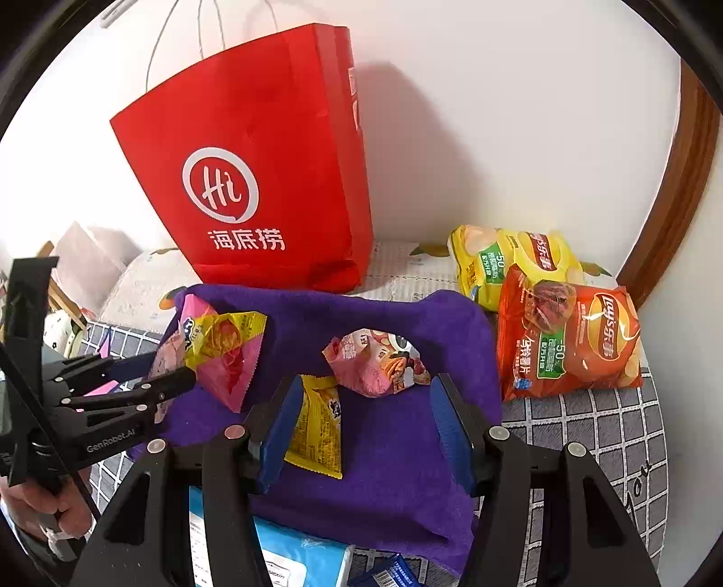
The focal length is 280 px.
> As seen in the photo, which lies farther from the camera: the spot at (x=385, y=138) or the spot at (x=166, y=290)?
spot at (x=166, y=290)
> Quick one: depth of the spot at (x=556, y=246)? Measure in millimeters. Number only.
268
> How far does the spot at (x=494, y=376) lie from the point of view of this shot? Measure in millimeters. Number only.
201
> From where the camera is, is the spot at (x=376, y=424) the more distant one compared to the spot at (x=267, y=166)?
Yep.
> what's the real distance the spot at (x=376, y=424) to the spot at (x=166, y=290)
Measure in millimeters. Number only.
374
> what depth is the spot at (x=506, y=90) at
Measure in millimeters. Number only.
200
> distance from the spot at (x=267, y=166) to the spot at (x=556, y=246)? Measure in millimeters. Number only.
314
